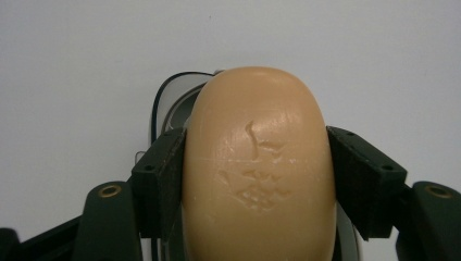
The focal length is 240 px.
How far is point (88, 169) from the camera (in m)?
0.157
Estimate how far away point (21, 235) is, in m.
0.136
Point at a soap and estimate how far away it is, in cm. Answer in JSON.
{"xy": [260, 198], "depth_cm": 7.6}
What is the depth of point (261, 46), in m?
0.221
